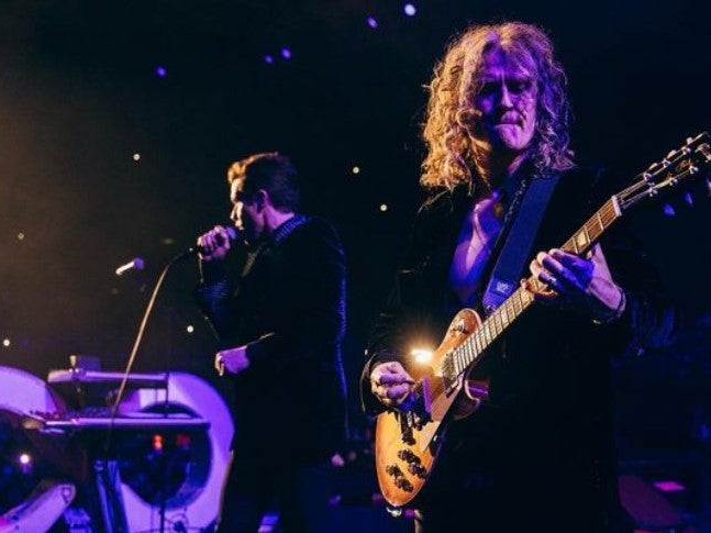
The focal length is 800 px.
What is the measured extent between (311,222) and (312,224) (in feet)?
0.04

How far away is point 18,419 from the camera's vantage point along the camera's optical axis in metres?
5.21

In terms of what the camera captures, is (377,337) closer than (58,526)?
Yes

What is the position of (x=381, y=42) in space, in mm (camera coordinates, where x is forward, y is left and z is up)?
(7786, -257, 2191)

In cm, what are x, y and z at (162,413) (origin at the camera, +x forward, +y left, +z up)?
(561, 138, -105)

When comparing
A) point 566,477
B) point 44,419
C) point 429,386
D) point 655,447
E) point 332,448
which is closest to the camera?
point 566,477

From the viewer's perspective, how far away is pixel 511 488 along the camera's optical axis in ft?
6.03

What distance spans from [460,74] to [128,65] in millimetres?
6446

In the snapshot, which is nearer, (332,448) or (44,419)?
(332,448)

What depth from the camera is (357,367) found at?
9256 millimetres

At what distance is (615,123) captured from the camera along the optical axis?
8226 mm

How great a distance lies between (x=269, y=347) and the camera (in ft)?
11.3

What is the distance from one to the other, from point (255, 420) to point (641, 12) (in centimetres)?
520

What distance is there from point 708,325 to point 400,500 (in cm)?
822

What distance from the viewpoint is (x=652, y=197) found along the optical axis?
176 cm

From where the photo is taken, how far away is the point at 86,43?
7.82 meters

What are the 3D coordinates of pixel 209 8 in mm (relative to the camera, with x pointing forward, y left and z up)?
(7443, 1376, 2431)

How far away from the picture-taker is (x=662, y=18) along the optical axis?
683cm

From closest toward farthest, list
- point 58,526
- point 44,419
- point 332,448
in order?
point 332,448 → point 44,419 → point 58,526

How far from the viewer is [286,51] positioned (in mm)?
8114

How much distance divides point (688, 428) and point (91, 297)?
6.95 metres

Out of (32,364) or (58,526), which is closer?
(58,526)

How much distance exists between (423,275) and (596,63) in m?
5.81
